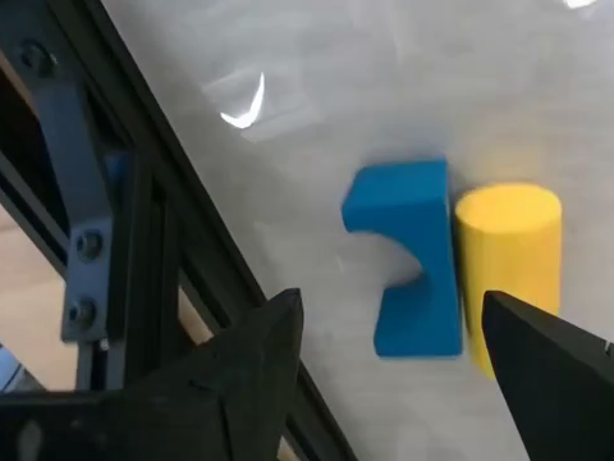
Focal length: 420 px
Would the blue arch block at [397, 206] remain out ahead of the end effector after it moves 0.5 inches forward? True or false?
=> true
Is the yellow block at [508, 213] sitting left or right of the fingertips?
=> right
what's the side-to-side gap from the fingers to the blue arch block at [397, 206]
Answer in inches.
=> 0.1 inches to the right
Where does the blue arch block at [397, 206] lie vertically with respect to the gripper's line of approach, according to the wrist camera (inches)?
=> 0.8 inches up
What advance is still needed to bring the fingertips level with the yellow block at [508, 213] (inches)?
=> ~1.4 inches
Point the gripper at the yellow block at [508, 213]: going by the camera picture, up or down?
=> up
